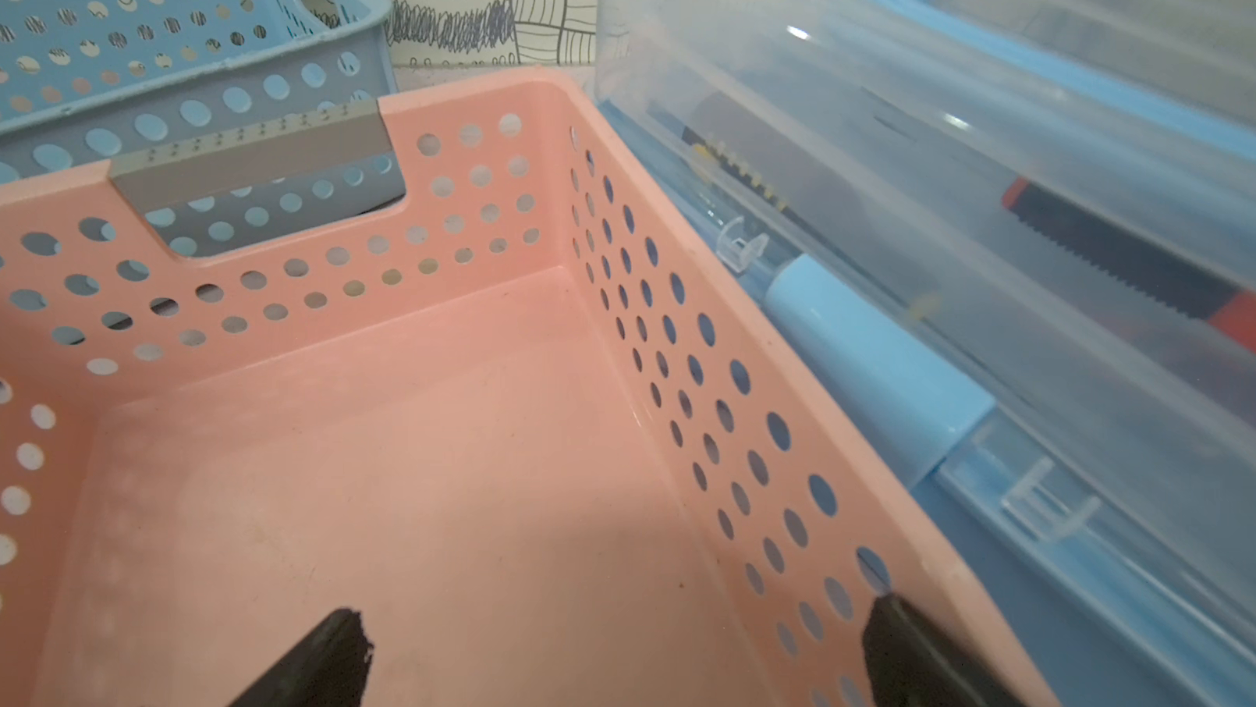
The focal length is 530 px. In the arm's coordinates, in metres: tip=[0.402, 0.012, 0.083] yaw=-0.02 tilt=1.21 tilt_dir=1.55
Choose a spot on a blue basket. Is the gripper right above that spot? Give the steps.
Blue basket: at (52, 57)
Spot straight below the gripper: (614, 704)
Offset right in the picture ≈ -0.324 m
Offset up in the picture ≈ 0.284 m
Picture right, in the arm's axes = (cos(yaw), sin(yaw)) = (cos(-0.02), sin(-0.02)) = (1.000, -0.020)
Picture up, in the arm's axes = (-sin(yaw), cos(yaw)) = (0.020, 1.000)
Move = offset right × picture right + offset up × picture up = -0.324 × (1.000, -0.020) + 0.284 × (0.020, 1.000) = (-0.318, 0.290) m
Target = tip + move = (0.402, 0.012) + (-0.318, 0.290) = (0.084, 0.302) m
Length of the move = √((-0.318)² + 0.290²) = 0.430 m
Lined up (within 0.02 m)? 0.430 ≥ 0.02, so no
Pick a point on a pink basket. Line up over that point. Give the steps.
Pink basket: at (463, 414)
Spot straight below the gripper: (614, 704)
Offset right in the picture ≈ -0.057 m
Offset up in the picture ≈ 0.086 m
Picture right, in the arm's axes = (cos(yaw), sin(yaw)) = (cos(-0.02), sin(-0.02)) = (1.000, -0.020)
Picture up, in the arm's axes = (-sin(yaw), cos(yaw)) = (0.020, 1.000)
Move = offset right × picture right + offset up × picture up = -0.057 × (1.000, -0.020) + 0.086 × (0.020, 1.000) = (-0.055, 0.087) m
Target = tip + move = (0.402, 0.012) + (-0.055, 0.087) = (0.347, 0.099) m
Length of the move = √((-0.055)² + 0.087²) = 0.103 m
Lined up already (within 0.02 m)? 0.103 ≥ 0.02, so no
